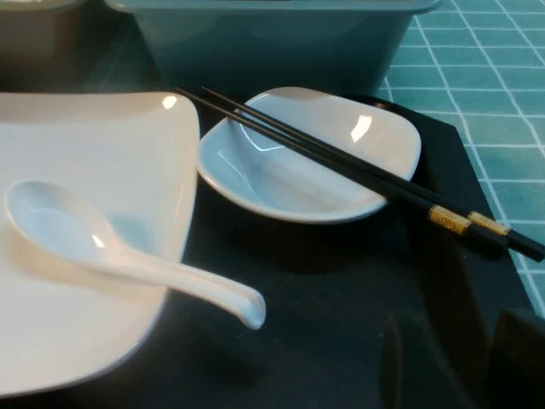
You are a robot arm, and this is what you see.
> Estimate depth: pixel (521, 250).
Approx. 25.0 cm.
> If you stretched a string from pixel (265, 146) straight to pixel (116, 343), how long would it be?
Approx. 16.6 cm.
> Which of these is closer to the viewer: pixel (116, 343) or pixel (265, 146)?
Pixel (116, 343).
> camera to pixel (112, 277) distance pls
Approx. 26.0 cm.
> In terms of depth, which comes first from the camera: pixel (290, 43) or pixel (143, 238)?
Pixel (143, 238).
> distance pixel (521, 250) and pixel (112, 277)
Approx. 19.9 cm.
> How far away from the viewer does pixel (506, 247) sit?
Approx. 24.8 cm.
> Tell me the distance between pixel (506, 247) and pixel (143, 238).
Approx. 18.5 cm.
